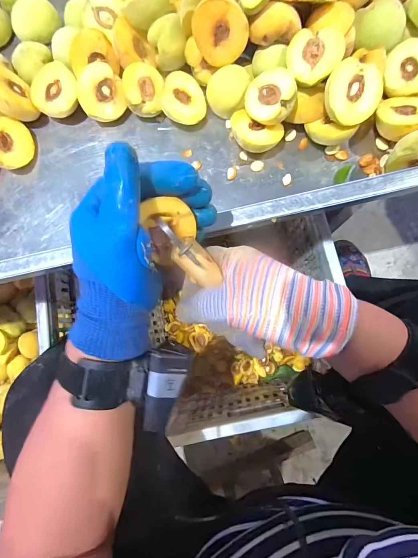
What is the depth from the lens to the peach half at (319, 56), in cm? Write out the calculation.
Edges: (286, 53), (344, 53)
True size across the line of sight ~ 6.4 cm
Apparent size = 344 - 286 = 58 px
Focal length ~ 300 px
Distance from the camera = focal length * true size / apparent size = 300 * 6.4 / 58 = 33.1 cm
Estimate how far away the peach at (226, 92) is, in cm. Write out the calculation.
Edges: (228, 65), (228, 119)
True size across the line of sight ~ 6.8 cm
Apparent size = 119 - 65 = 54 px
Distance from the camera = focal length * true size / apparent size = 300 * 6.8 / 54 = 37.8 cm
